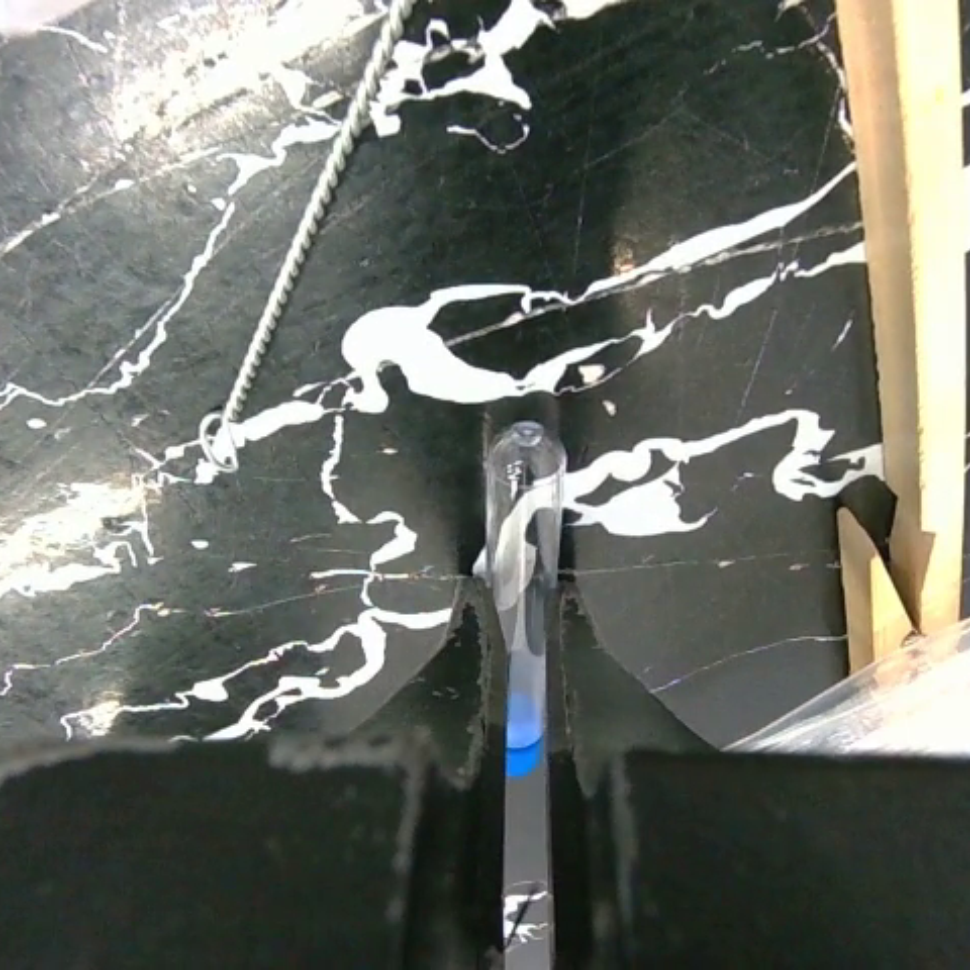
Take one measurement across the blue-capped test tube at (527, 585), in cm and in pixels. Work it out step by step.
Actual span ≈ 1.1 cm
Edges: (490, 585), (554, 585)
Span in pixels = 554 − 490 = 64 px
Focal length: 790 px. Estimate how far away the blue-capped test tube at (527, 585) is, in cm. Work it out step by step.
Depth = focal length × actual span ÷ span in pixels = 790 × 1.1 ÷ 64 = 13.6 cm
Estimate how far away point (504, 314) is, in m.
0.112
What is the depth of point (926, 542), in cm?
13.2
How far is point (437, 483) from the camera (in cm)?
13.2
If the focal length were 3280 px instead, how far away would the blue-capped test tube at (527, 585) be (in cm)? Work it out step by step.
Depth = focal length × actual span ÷ span in pixels = 3280 × 1.1 ÷ 64 = 56.4 cm
